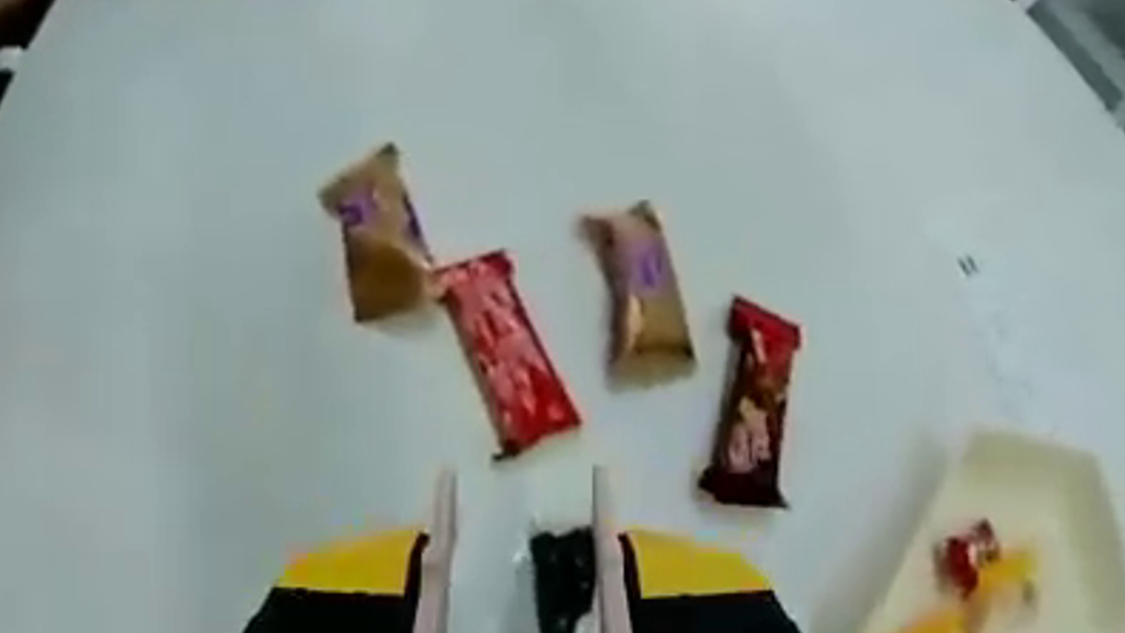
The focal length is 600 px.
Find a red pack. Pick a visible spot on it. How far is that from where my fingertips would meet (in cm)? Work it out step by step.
Where the fingertips would meet: pixel (573, 502), depth ≈ 12.8 cm
Red pack: pixel (522, 389), depth ≈ 21.7 cm
Forward = object depth − fingertip depth = 21.7 − 12.8 = 8.9 cm
Right of the fingertips ≈ -1.2 cm
Down from the fingertips ≈ -0.7 cm
Straight-line distance = √(forward² + right² + down²) = √(8.9² + (-1.2)² + (-0.7)²) = 9.0 cm
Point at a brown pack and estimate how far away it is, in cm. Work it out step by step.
Location: (383, 240)
Edges: (345, 243), (418, 221)
Span in pixels = √((418 − 345)² + (243 − 221)²) = 76 px
Actual span ≈ 3.1 cm
Depth = focal length × actual span / span in pixels = 600 × 3.1 / 76 = 24.5 cm
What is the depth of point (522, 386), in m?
0.218
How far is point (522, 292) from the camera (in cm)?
25.4
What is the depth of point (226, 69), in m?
0.315
